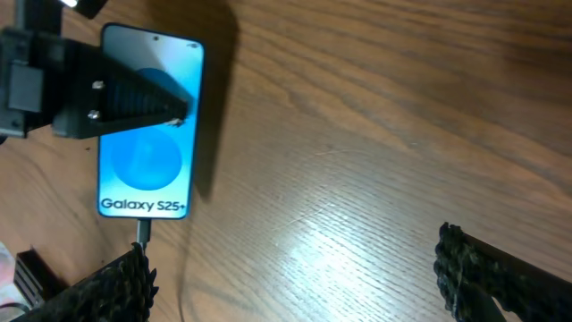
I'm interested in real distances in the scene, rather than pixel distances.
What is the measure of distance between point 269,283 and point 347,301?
69 mm

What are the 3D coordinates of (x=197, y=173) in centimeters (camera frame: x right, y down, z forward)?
(-8.5, 1.4, 28.8)

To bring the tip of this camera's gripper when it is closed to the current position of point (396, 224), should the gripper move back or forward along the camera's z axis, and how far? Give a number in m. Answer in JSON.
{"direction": "forward", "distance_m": 0.102}

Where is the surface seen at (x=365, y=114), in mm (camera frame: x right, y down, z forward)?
(58, -31, 203)

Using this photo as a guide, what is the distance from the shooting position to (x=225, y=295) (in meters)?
0.278

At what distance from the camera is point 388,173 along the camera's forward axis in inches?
7.78

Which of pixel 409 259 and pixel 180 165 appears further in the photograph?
pixel 180 165

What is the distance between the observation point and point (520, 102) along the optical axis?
160mm

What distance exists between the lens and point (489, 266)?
71 mm

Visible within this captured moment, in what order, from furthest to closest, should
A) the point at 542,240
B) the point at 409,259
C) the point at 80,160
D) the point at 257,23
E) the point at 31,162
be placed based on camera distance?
1. the point at 31,162
2. the point at 80,160
3. the point at 257,23
4. the point at 409,259
5. the point at 542,240

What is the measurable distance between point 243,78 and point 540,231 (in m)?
0.229

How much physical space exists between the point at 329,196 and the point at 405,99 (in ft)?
0.283

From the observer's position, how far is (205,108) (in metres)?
0.278

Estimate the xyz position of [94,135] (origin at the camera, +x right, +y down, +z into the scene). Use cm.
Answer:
(-13.4, -1.7, 20.3)

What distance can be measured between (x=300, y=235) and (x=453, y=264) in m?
0.158

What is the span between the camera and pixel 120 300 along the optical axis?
0.251ft

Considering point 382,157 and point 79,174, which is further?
point 79,174

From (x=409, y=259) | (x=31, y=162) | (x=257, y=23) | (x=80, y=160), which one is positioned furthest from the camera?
(x=31, y=162)

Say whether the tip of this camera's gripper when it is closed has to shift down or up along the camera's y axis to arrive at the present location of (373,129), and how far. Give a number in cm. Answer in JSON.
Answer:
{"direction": "up", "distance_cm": 5.6}

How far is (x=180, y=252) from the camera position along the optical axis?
0.307m

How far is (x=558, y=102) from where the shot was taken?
0.153 metres

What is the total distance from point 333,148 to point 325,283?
105mm

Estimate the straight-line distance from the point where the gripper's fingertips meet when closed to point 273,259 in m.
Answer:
0.162

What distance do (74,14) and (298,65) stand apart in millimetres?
354

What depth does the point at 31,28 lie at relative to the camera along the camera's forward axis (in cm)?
18.2

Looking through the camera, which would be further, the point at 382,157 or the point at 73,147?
the point at 73,147

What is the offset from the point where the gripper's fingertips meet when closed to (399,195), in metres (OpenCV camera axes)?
(0.078, -0.011, 0.100)
